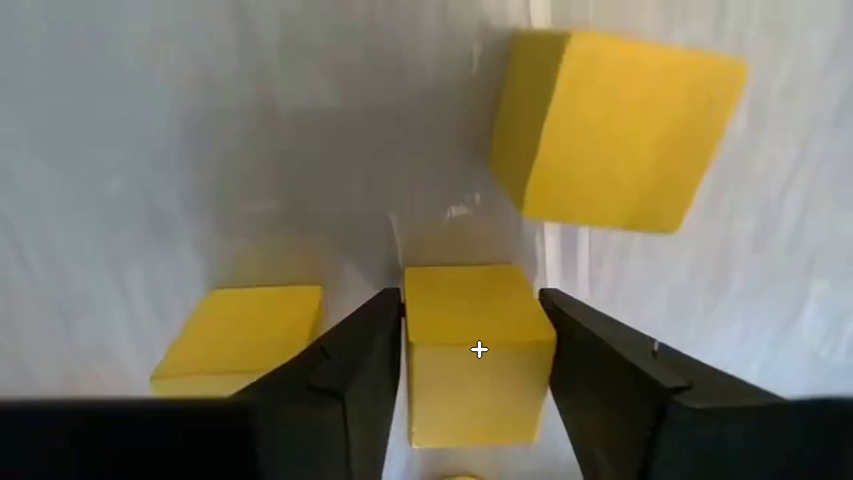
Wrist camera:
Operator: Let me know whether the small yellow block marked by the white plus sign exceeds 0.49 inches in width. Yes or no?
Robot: yes
